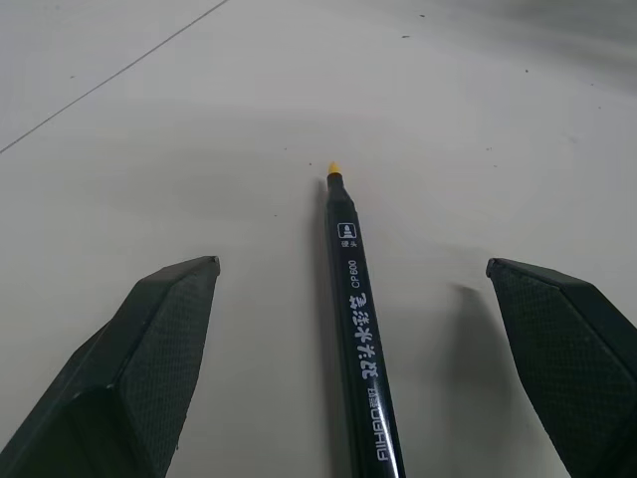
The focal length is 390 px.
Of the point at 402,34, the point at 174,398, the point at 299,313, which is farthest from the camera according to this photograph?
the point at 402,34

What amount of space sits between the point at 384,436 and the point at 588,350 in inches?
1.58

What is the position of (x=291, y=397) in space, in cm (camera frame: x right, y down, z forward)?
(-0.6, 3.5, 8.7)

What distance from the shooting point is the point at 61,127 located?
14.6 centimetres

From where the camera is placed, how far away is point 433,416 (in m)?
0.087

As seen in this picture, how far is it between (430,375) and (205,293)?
2.22 inches

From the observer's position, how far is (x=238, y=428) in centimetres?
8.2

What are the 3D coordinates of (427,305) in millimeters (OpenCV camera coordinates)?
(28, 17, 103)

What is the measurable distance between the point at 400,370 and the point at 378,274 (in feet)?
0.089

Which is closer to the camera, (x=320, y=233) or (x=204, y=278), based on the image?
(x=204, y=278)

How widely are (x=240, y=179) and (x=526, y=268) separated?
0.286 feet

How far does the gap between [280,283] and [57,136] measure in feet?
0.346

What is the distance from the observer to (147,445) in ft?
0.202

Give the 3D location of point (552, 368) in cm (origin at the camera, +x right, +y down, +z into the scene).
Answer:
(4.4, 2.4, 7.3)

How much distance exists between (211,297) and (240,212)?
0.104 ft

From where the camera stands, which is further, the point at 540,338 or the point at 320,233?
the point at 320,233

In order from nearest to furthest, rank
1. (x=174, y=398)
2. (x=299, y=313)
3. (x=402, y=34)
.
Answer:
(x=174, y=398)
(x=299, y=313)
(x=402, y=34)

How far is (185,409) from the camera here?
79mm

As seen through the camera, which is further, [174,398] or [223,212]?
[223,212]

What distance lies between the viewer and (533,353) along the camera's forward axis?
0.079 metres

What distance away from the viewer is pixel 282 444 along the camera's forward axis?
8.1 cm

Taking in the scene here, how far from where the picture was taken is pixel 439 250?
0.371 feet

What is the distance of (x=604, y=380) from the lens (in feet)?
0.199
